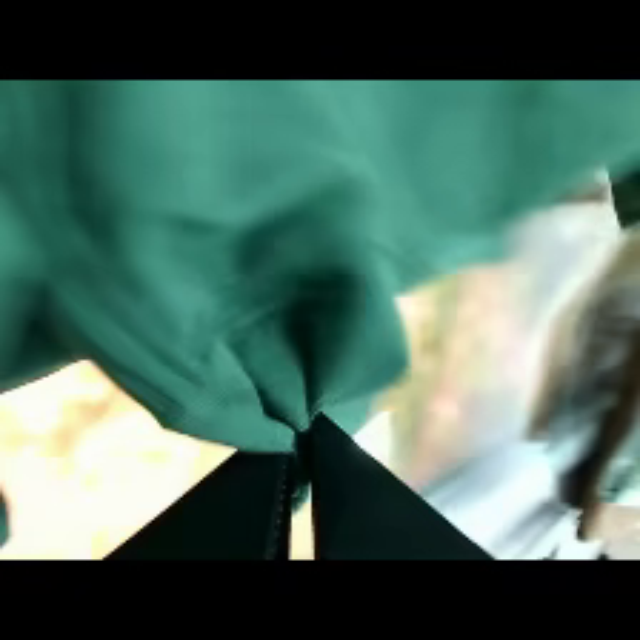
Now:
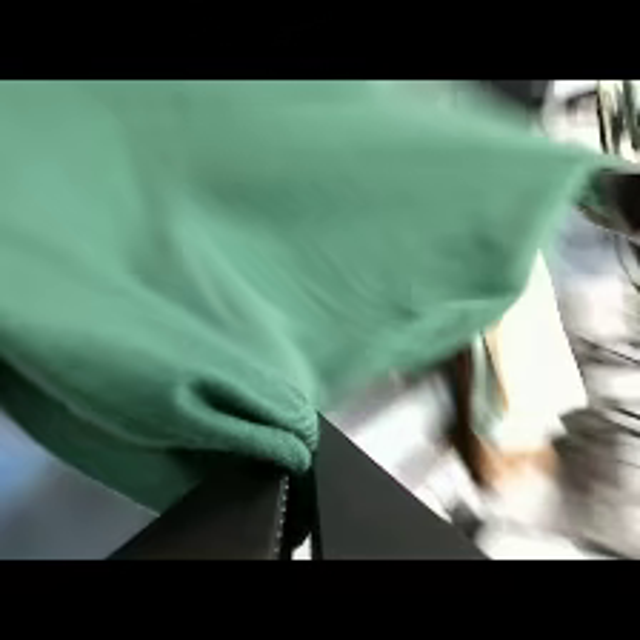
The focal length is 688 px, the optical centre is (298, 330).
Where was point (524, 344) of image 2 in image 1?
out of view
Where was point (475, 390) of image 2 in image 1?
[632, 458]
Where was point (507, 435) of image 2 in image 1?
out of view
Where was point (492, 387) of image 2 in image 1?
out of view
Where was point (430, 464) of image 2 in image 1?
[551, 531]
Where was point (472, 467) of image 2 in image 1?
[588, 533]
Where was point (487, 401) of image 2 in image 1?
out of view
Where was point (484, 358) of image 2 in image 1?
out of view
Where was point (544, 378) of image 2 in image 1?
out of view
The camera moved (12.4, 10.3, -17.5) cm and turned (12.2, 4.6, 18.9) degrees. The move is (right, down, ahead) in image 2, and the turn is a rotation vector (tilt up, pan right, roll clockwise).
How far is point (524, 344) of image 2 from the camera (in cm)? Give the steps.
In image 1: out of view, so can't triangulate
Estimated depth ≈ 93.5 cm
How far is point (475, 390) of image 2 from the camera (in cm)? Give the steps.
In image 1: (632, 458)
Lens distortion: small
With the camera's turn undone = (632, 458) rotated by (-12.2, -4.6, -18.9) degrees = (628, 497)
Parallax in x = 628 - 475 = 153 px
Pixels from centre = 628 - 298 = 330 px
Depth = (focal length · move right - pixels from centre · move ahead) / parallax = (688 · 12.4 - 330 · (-17.5)) / 153 = (8531.2 - (-5775)) / 153 = 14306.2 / 153 = 93.5 cm
